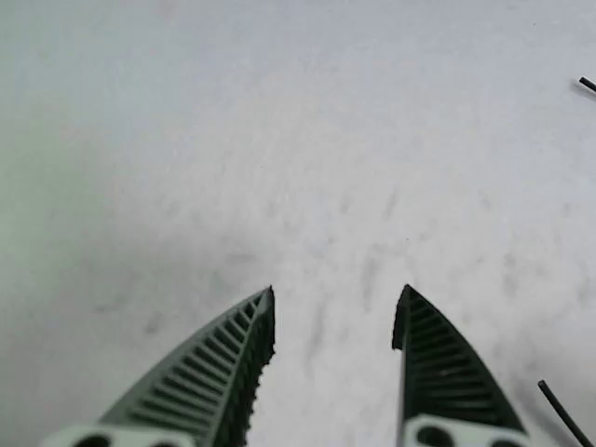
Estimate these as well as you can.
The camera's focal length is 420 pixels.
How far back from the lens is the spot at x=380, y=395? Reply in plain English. Measured from the camera, the spot at x=380, y=395 is 7.0 inches away.
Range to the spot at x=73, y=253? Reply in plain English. From the lens, the spot at x=73, y=253 is about 7.5 inches away.
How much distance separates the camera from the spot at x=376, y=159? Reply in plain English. The range from the camera to the spot at x=376, y=159 is 8.3 inches.
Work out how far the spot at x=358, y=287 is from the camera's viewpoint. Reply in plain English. The spot at x=358, y=287 has a depth from the camera of 7.5 inches.
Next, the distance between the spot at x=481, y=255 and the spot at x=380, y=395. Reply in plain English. The segment joining the spot at x=481, y=255 and the spot at x=380, y=395 has a length of 3.1 inches.
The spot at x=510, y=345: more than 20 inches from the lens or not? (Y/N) N
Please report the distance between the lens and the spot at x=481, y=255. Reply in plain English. Seen from the camera, the spot at x=481, y=255 lies at a depth of 7.8 inches.
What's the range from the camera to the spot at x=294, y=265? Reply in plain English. Relative to the camera, the spot at x=294, y=265 sits at a depth of 7.6 inches.
